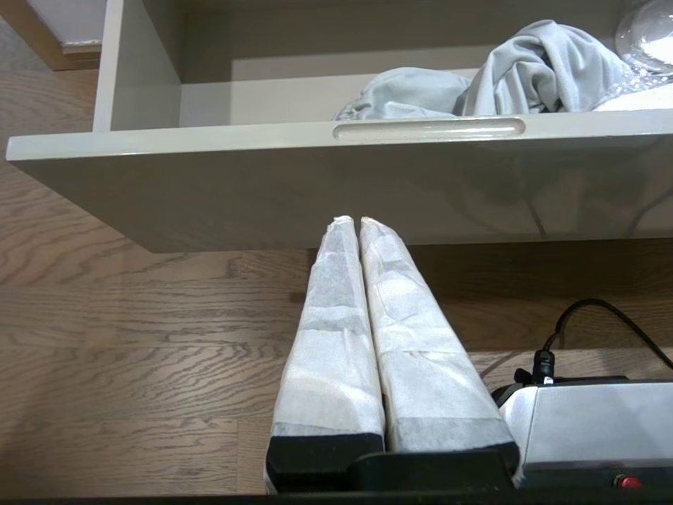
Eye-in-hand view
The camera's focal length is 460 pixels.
Question: i need the depth for point (113, 159)
I need it in m. Just the number.
Answer: 0.305

Question: Measured from the camera, is point (355, 84) farther than point (50, 76)?
Answer: No

Question: Could you work out the distance between point (404, 205) and point (355, 84), in m? Just the number.
Answer: 0.234

Question: Work out how far point (404, 205) is from the camera's viewpoint. I need it in m. Just the number.
Answer: 0.389

Question: Depth check: is point (139, 282) in front of point (671, 392) from the camera's point of view?
Answer: No

Question: From this vantage point, how far off is point (322, 73), in m? Just the number.
Answer: 0.559

Question: Length of the straight line joining point (50, 76) and point (113, 159), in m? Just the number.
Answer: 0.967

